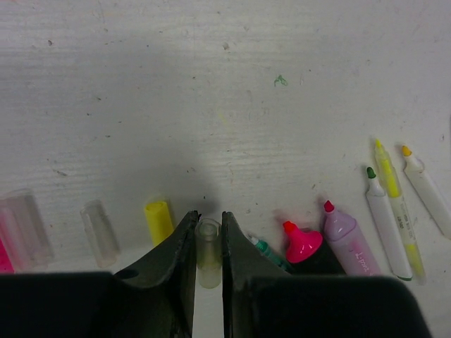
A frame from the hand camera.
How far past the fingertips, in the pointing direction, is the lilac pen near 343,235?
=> I'd say 5 millimetres.
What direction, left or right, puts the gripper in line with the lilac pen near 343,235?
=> Right.
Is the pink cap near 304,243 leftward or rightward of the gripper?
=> Confirmed: right.
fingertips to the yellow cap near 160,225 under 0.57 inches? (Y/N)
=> N
